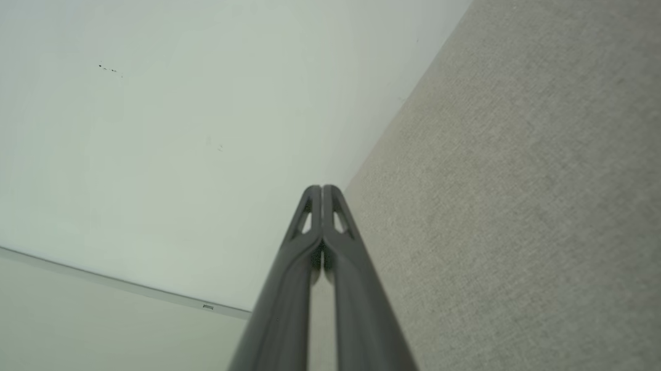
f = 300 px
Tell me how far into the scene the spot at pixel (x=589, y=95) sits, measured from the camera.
Close to 17.0 centimeters.
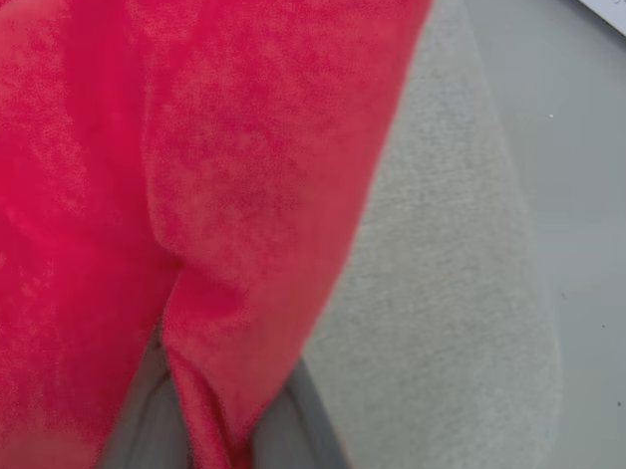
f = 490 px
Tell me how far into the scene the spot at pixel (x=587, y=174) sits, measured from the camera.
Close to 73.7 centimeters.
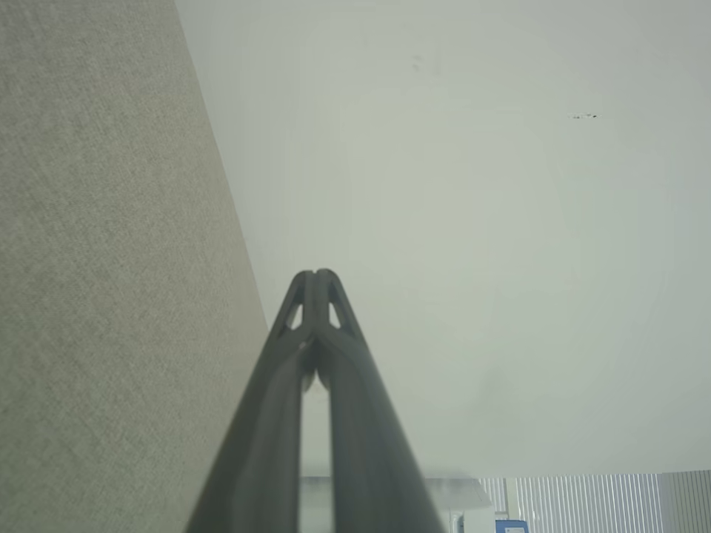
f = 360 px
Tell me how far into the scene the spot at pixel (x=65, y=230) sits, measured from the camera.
Close to 16.5 centimeters.
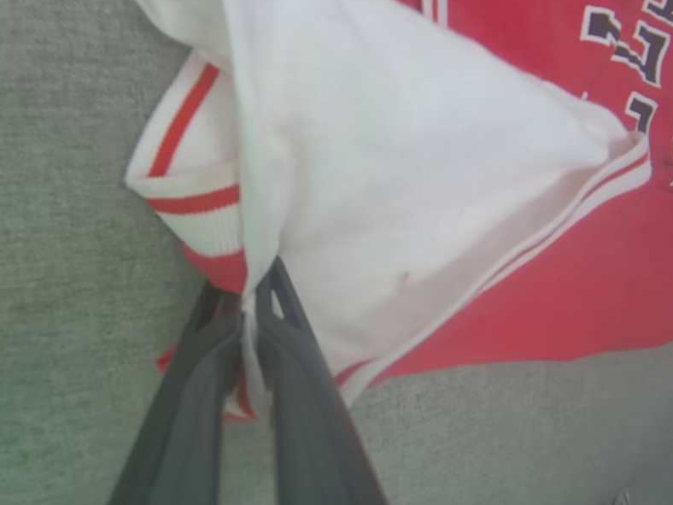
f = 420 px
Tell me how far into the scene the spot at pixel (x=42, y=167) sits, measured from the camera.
Close to 8.2 centimeters.
